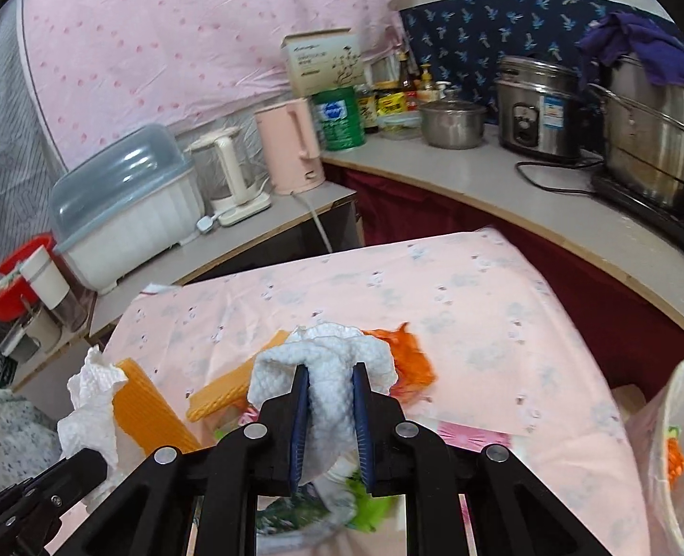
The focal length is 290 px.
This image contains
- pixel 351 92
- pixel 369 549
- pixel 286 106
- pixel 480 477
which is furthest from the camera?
pixel 351 92

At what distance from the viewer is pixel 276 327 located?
34.2 cm

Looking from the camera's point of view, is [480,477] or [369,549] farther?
[369,549]

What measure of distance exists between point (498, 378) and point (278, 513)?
216mm

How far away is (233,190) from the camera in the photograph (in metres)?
0.65

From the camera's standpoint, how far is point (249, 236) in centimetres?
60.8

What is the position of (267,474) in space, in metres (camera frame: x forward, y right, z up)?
(0.059, -0.018, -0.048)

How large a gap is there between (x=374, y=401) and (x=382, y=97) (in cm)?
102.8

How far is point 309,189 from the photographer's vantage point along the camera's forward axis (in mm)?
749

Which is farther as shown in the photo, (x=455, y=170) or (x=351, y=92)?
(x=351, y=92)

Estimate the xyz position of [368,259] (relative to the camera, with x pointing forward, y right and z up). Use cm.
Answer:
(41.0, 3.6, 2.5)

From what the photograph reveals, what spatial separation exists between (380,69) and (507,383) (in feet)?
3.97

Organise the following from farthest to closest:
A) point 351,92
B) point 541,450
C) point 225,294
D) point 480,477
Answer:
point 351,92
point 225,294
point 541,450
point 480,477

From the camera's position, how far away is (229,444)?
0.214 ft

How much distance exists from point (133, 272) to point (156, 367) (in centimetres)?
41.9

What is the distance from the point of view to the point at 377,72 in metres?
0.98

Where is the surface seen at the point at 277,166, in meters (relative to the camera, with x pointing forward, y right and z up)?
(0.713, -0.162, 0.290)

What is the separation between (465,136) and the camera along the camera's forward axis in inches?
25.28

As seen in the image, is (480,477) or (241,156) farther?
(241,156)

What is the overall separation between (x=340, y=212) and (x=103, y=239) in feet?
1.84

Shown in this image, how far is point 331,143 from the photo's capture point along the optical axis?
2.607 feet

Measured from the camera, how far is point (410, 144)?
745 mm

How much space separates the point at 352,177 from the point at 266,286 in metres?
0.48
